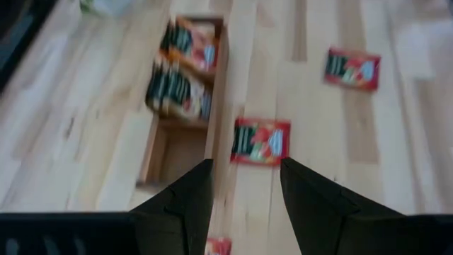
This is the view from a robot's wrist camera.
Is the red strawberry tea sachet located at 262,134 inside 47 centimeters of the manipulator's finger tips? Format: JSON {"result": true}
